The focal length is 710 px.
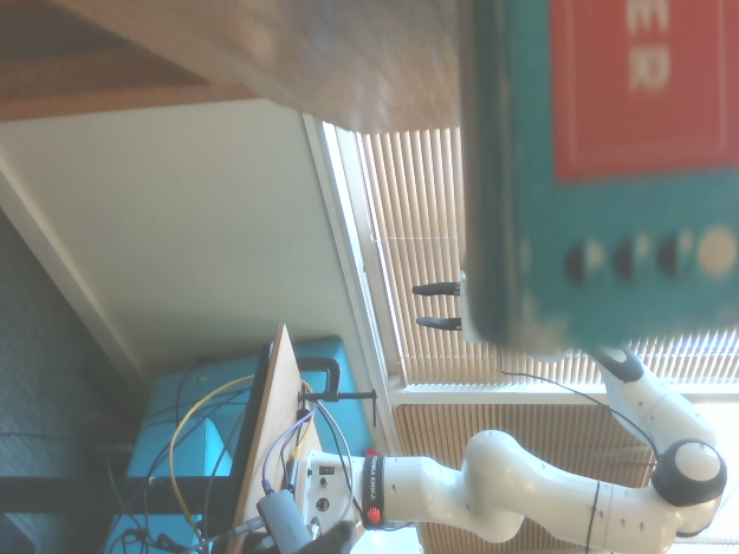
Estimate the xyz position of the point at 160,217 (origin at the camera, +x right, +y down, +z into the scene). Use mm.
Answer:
(-560, -159, 1925)

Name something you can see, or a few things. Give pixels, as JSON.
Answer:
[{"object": "teal book", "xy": [602, 230]}]

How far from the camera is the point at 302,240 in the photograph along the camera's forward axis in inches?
76.51

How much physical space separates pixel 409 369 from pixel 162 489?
99.6cm

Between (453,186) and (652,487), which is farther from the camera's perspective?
(453,186)

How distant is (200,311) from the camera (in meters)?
2.164

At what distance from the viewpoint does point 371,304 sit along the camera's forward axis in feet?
6.859

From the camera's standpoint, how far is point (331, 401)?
1384mm

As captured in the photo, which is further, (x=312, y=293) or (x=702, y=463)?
(x=312, y=293)

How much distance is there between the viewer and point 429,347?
7.224ft

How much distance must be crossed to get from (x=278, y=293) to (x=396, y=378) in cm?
50.7

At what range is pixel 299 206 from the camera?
1863 millimetres

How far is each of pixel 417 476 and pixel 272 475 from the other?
0.267 metres

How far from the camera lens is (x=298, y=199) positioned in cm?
184.9

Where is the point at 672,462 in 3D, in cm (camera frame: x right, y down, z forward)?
(49.3, 30.3, 118.4)

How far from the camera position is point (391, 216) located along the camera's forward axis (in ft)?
6.090

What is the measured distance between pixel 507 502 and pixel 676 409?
0.344 m
